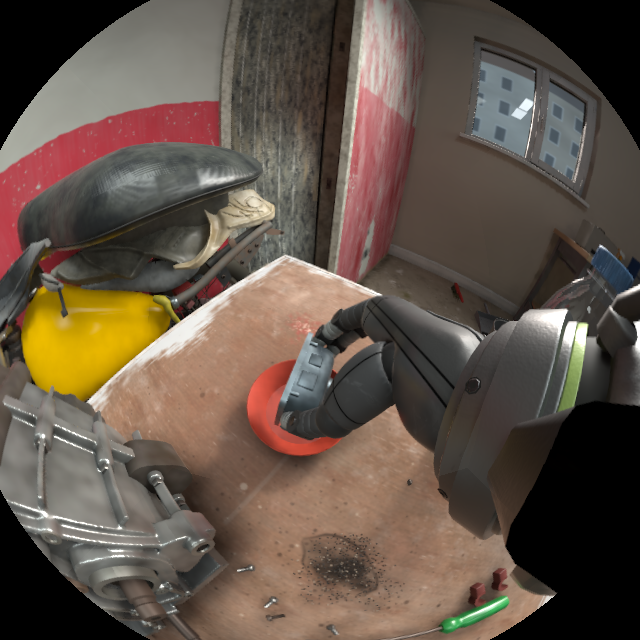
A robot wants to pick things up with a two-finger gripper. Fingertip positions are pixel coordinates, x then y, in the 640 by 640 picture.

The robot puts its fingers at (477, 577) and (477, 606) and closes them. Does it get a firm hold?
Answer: No

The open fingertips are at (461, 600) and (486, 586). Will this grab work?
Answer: Yes

